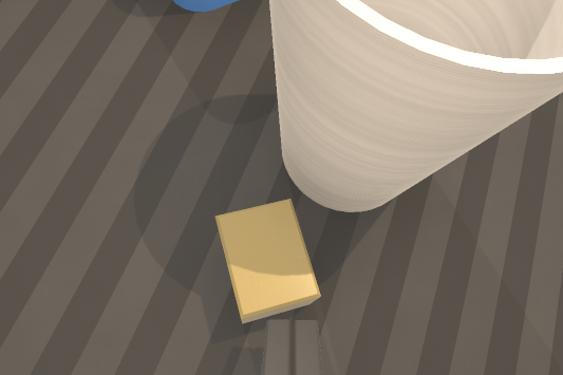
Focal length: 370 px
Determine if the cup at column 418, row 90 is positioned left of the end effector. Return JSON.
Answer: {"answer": false}
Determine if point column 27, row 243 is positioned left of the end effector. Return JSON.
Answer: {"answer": true}
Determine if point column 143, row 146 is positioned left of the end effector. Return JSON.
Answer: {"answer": true}
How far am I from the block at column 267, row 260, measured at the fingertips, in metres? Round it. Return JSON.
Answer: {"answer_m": 0.03}
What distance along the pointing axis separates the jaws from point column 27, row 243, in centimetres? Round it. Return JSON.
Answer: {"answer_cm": 4}
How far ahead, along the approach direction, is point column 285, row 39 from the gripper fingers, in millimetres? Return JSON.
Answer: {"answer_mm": 13}
